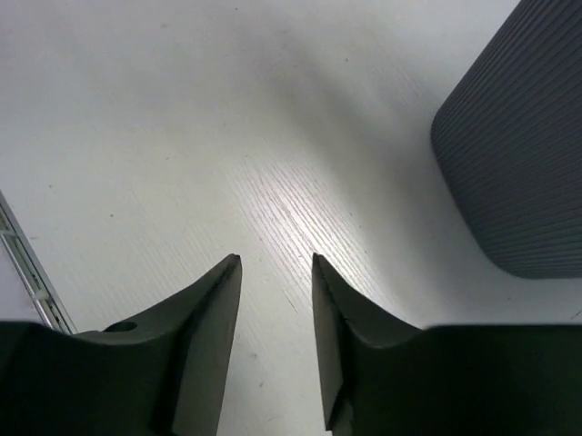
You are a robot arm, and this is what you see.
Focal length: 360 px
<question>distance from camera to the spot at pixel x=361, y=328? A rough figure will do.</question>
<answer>8 centimeters</answer>
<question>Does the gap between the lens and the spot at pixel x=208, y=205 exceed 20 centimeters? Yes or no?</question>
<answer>yes</answer>
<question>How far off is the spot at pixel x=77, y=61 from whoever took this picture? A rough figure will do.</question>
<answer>34 centimeters</answer>
